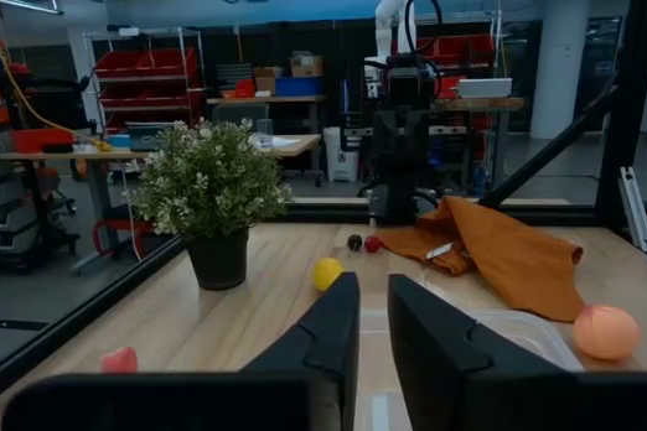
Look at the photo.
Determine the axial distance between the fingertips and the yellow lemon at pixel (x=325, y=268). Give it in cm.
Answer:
37.1
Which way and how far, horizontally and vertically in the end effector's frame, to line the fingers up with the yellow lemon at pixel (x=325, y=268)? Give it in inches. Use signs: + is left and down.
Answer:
[1.1, 6.7]
